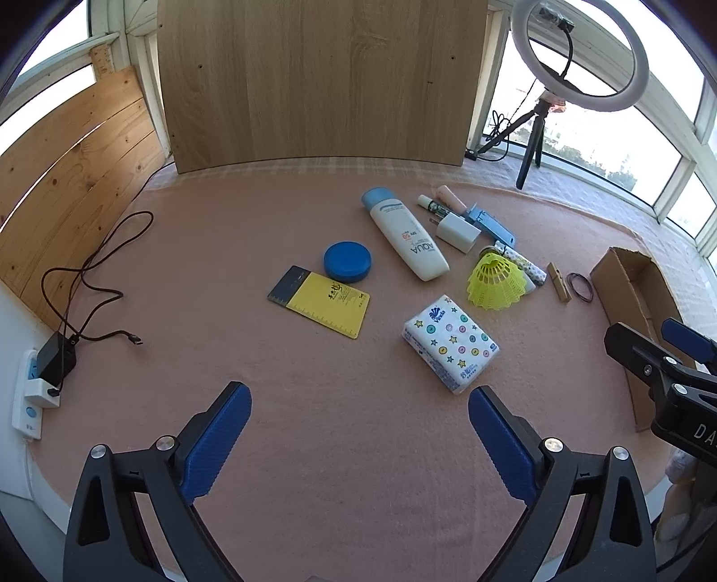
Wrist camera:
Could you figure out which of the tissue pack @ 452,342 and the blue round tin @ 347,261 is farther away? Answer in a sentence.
Between the tissue pack @ 452,342 and the blue round tin @ 347,261, the greater distance from the camera belongs to the blue round tin.

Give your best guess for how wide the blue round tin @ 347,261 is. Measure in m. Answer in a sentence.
A grasp on the blue round tin @ 347,261 requires a jaw opening of about 0.05 metres.

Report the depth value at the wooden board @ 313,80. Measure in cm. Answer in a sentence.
The estimated depth of the wooden board @ 313,80 from the camera is 32 centimetres.

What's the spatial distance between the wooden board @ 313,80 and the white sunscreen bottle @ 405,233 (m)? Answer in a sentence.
A string stretched from the wooden board @ 313,80 to the white sunscreen bottle @ 405,233 would measure 0.30 metres.

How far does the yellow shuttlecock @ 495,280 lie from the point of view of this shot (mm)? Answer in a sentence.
The yellow shuttlecock @ 495,280 lies at roughly 256 millimetres from the camera.

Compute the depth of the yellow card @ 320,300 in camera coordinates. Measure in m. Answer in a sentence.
The estimated depth of the yellow card @ 320,300 from the camera is 0.27 metres.

